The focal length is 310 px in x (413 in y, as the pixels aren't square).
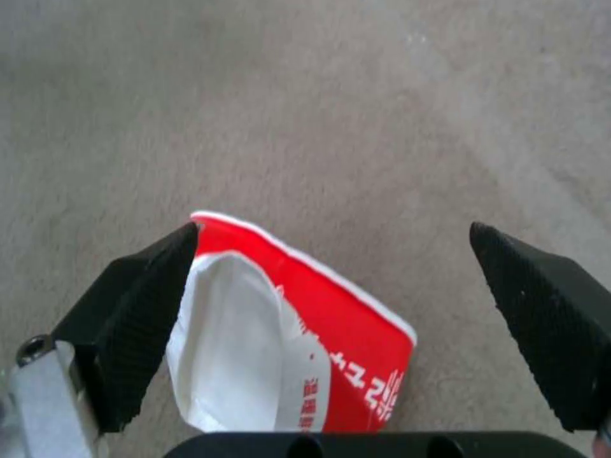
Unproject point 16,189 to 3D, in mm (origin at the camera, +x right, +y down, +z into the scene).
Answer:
(-226, -24, 242)

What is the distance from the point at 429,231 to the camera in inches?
8.74

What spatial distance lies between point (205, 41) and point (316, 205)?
0.559ft

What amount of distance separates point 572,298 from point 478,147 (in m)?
0.193

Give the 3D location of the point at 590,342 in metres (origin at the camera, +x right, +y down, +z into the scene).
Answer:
(0.064, 0.019, 0.071)

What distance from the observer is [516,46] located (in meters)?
0.293

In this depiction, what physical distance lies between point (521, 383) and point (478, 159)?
0.124m

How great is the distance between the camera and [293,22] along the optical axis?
0.305m

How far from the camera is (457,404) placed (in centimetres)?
18.1

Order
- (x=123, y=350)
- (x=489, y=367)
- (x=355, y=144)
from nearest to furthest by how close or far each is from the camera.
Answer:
(x=123, y=350), (x=489, y=367), (x=355, y=144)

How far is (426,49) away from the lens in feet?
0.951

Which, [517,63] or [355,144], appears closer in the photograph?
[355,144]

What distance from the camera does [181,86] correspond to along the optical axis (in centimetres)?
27.5

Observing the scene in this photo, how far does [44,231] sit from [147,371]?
0.682 feet

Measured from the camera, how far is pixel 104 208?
0.237m

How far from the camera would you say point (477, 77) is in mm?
276

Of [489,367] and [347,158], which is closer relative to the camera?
[489,367]

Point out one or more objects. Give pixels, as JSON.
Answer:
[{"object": "cup", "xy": [287, 336]}]
